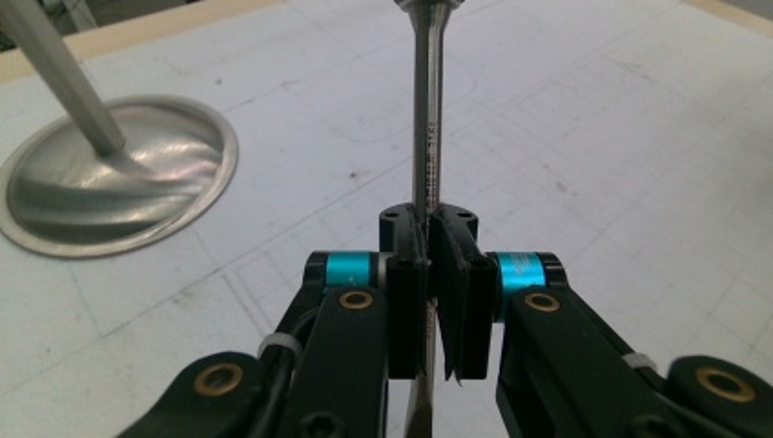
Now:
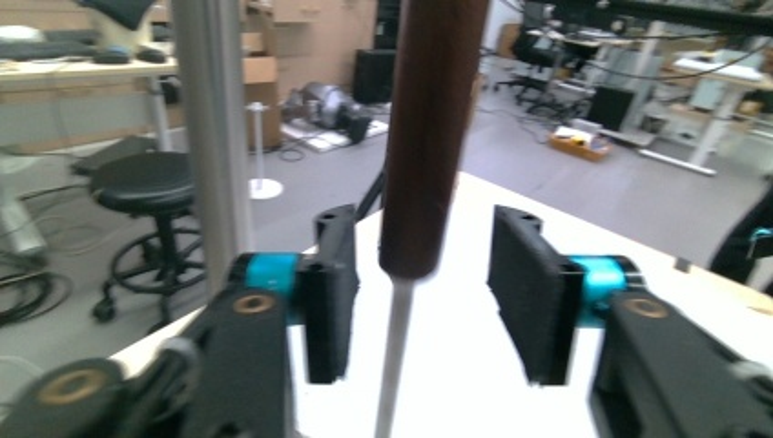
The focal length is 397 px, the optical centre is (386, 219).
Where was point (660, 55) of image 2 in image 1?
out of view
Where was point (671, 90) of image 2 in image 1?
out of view
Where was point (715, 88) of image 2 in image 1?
out of view
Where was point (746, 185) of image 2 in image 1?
out of view
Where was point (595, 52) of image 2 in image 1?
out of view
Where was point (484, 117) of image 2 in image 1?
out of view
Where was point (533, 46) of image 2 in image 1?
out of view
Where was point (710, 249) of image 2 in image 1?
out of view
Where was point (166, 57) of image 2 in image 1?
out of view
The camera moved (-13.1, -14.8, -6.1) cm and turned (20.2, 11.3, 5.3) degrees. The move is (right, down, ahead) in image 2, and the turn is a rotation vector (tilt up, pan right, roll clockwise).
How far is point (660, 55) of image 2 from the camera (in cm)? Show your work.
Match in image 1: out of view, so can't triangulate
Depth by eye: about 337.8 cm
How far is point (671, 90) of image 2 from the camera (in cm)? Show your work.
Match in image 1: out of view, so can't triangulate
Depth by eye: about 376.7 cm
